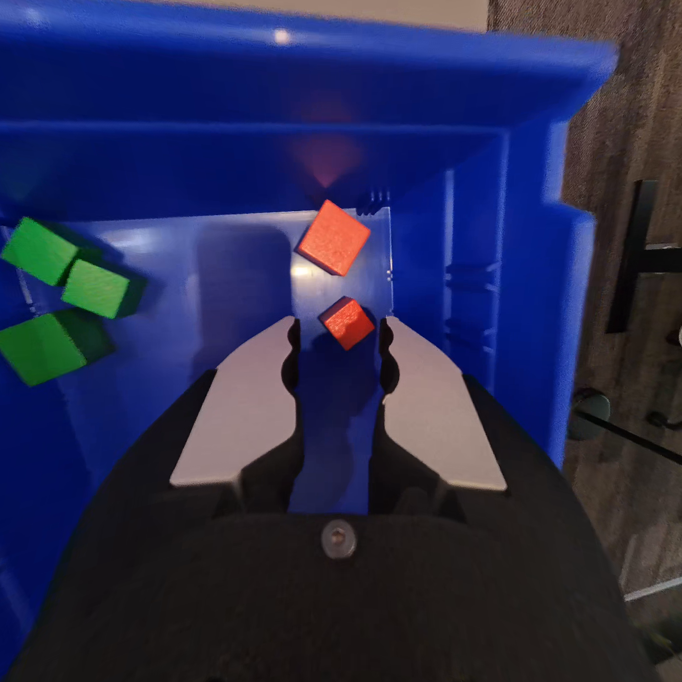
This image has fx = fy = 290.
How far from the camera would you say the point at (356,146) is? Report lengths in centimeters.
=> Close to 9.0 cm.
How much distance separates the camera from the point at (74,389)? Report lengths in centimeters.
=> Looks like 14.8 cm.
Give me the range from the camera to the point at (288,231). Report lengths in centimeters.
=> Approximately 15.2 cm.
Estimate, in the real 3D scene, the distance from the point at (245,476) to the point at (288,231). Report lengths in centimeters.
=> That's roughly 12.5 cm.
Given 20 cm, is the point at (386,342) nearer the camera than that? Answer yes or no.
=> Yes
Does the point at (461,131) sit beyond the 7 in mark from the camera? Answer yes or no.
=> No
